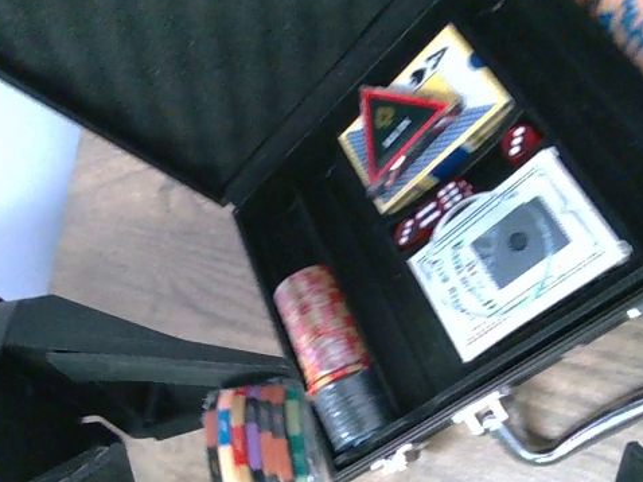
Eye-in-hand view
If the robot picked up the red-black triangle, which horizontal direction would it need to carry it to reach the lid? Left
If the gripper has to avoid the red-black triangle, which way should it move vertically in the image, up or down? Down
